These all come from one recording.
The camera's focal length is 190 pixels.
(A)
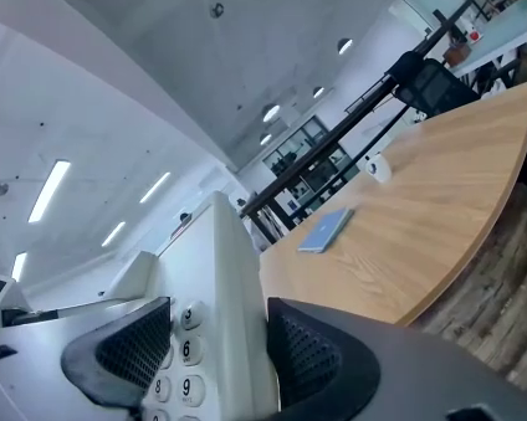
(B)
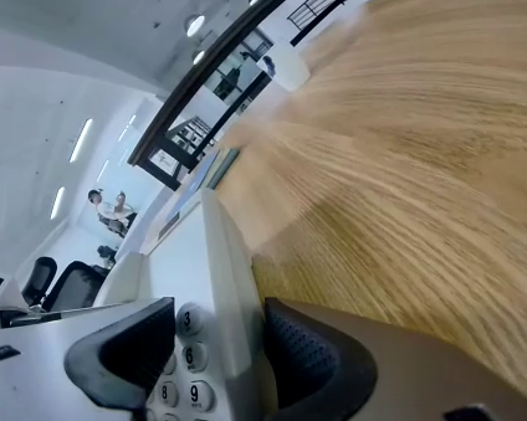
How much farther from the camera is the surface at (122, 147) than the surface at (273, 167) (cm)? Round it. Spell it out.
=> three hundred sixty-one centimetres
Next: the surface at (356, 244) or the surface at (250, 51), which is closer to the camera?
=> the surface at (356, 244)
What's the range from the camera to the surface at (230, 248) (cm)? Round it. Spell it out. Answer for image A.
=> twelve centimetres
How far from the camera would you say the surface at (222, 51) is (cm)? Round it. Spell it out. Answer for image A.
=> two hundred seventy centimetres
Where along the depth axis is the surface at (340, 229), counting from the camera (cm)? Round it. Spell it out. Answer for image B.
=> twelve centimetres
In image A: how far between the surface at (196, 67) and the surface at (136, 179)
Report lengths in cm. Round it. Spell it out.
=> three hundred thirteen centimetres
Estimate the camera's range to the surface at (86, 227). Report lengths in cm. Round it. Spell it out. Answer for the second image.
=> four hundred nine centimetres
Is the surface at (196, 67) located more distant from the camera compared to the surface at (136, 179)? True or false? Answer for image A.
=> false
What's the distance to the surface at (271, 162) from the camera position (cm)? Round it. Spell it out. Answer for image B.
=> twenty-five centimetres
